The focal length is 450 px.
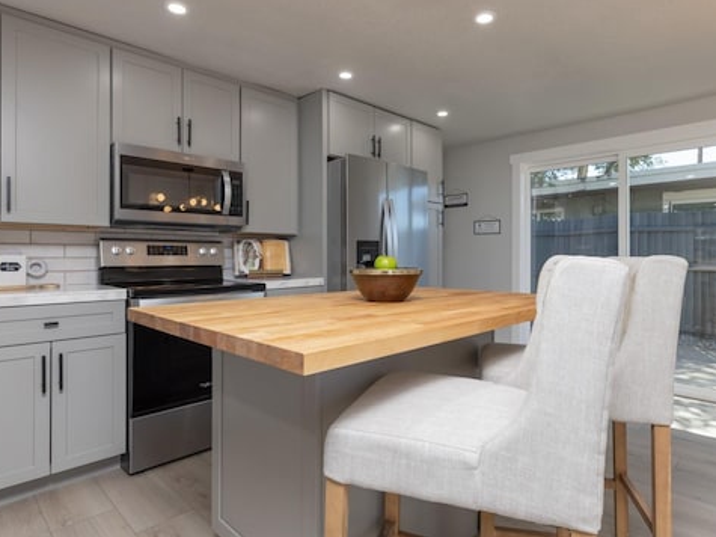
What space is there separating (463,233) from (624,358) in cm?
356

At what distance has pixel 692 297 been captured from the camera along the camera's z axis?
11.3 ft

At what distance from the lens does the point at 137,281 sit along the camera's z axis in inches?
108

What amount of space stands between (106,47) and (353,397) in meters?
2.42

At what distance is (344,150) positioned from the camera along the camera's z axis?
3.25 m

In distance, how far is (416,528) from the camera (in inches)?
55.7

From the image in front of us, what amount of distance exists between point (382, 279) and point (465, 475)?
728mm

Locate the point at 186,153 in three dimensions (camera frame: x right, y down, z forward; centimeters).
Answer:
(-104, -71, 276)

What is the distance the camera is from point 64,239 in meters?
2.64

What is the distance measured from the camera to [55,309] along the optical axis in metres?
2.11

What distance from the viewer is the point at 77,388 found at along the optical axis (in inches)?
86.1

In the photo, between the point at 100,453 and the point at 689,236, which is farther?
the point at 689,236

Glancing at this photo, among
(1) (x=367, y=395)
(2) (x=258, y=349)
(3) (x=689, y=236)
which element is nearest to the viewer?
(2) (x=258, y=349)

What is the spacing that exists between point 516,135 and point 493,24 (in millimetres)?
2244

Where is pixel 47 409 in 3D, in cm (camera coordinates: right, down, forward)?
(-140, 63, 210)

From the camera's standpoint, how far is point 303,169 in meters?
3.31

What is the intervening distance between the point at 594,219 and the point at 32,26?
417 centimetres

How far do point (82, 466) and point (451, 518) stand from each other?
1.79m

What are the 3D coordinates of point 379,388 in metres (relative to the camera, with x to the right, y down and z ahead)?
(0.05, 0.29, 1.12)

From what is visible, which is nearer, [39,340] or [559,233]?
[39,340]

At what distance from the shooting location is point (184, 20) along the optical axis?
2259 mm

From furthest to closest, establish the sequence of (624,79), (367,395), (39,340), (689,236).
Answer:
(689,236), (624,79), (39,340), (367,395)

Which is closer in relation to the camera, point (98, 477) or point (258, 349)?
point (258, 349)
